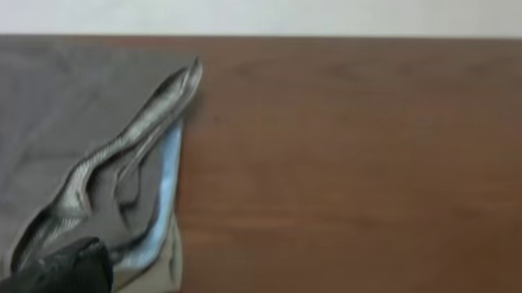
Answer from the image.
**Question:** Under 41 cm from my fingertips to the grey garment located at x=2, y=106? Return a boolean.
**Answer:** True

